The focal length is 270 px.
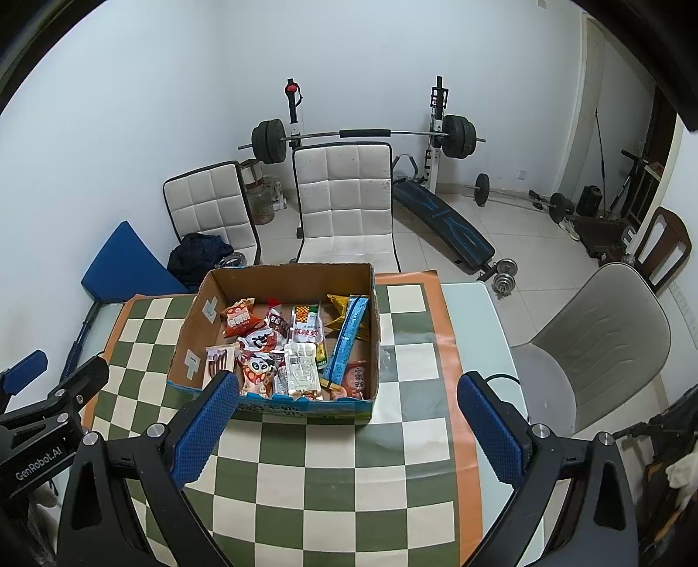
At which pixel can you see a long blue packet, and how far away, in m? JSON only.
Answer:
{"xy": [349, 336], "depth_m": 0.428}

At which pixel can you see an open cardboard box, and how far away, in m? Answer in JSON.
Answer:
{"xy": [287, 277], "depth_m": 0.497}

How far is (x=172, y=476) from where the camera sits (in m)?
0.053

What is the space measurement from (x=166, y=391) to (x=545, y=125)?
2.841 meters

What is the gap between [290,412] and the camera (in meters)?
0.376

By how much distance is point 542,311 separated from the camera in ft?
4.371

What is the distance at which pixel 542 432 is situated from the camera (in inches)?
2.52

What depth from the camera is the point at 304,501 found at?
0.314 m

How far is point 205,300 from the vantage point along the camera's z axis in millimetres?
469

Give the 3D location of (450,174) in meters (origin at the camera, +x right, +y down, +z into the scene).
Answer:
(0.878, -1.025, 1.997)

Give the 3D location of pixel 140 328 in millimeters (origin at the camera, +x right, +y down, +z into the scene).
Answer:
(-517, 83, 532)

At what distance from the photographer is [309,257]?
1.067 meters

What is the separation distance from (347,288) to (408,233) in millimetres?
1383

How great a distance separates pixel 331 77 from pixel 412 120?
658mm

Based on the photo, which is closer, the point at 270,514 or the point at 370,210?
the point at 270,514

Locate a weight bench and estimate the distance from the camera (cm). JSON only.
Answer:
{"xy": [444, 224], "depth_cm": 155.6}

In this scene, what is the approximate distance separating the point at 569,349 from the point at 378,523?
29.76 inches

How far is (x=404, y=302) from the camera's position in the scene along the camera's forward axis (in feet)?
1.771

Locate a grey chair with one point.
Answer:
(601, 336)

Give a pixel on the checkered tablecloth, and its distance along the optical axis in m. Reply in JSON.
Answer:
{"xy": [331, 470], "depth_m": 0.346}

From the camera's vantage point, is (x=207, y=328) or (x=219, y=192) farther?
(x=219, y=192)

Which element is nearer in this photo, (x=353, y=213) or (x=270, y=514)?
(x=270, y=514)
